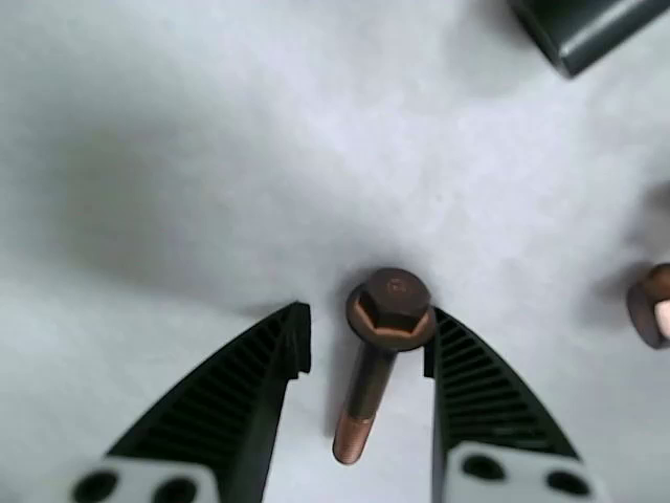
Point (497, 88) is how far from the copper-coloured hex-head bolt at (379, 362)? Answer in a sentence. Measured in 3D, the distance from the copper-coloured hex-head bolt at (379, 362) to point (497, 88) is 7.3 cm.
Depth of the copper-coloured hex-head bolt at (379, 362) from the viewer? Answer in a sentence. Relative to the camera, the copper-coloured hex-head bolt at (379, 362) sits at a depth of 12.6 cm.
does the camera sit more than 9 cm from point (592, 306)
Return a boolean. true
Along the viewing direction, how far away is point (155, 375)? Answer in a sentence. The range from the camera to point (155, 375) is 17.2 cm.
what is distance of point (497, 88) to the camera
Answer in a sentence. Point (497, 88) appears at a camera distance of 10.8 cm.
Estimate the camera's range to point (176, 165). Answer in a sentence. Relative to the camera, point (176, 165) sits at a depth of 12.1 cm.
